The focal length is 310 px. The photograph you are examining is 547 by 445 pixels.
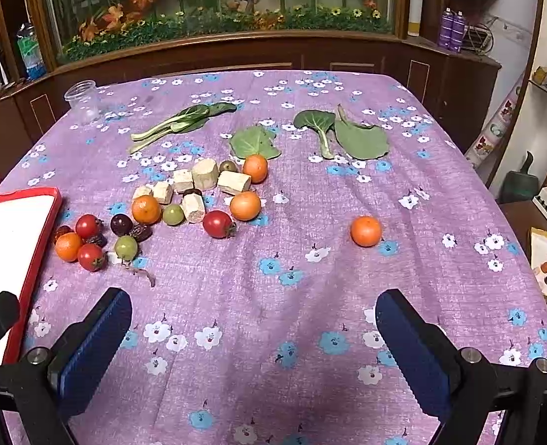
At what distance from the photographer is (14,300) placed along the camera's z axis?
11.7cm

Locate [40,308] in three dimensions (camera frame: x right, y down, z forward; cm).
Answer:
(-25.5, 10.1, 25.6)

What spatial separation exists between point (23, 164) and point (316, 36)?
127.6 cm

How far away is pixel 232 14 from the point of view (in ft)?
3.859

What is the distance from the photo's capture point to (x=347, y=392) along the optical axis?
0.719 ft

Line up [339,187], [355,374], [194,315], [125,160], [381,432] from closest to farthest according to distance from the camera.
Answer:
[381,432] < [355,374] < [194,315] < [339,187] < [125,160]

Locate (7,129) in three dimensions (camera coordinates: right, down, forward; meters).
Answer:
(-1.439, -0.485, 1.130)

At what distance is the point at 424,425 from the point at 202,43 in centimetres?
145.8

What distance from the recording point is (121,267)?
30.6 centimetres

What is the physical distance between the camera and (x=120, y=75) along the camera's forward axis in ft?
4.016

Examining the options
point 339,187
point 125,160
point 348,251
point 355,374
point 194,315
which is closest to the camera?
point 355,374

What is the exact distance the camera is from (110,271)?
302 millimetres

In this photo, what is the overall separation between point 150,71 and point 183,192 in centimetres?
117.6

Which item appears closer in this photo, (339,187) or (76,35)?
(339,187)

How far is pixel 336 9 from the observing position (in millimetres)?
1205

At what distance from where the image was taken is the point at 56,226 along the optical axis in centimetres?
34.9

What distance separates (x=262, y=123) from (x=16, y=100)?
4.747 feet

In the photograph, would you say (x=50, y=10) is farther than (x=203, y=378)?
Yes

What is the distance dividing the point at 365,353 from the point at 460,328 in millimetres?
105

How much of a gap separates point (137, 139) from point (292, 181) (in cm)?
29.7

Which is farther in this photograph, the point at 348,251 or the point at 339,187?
the point at 339,187

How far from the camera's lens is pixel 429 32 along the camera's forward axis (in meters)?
1.266

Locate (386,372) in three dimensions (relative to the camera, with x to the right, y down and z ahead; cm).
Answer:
(9.9, 13.0, 22.9)
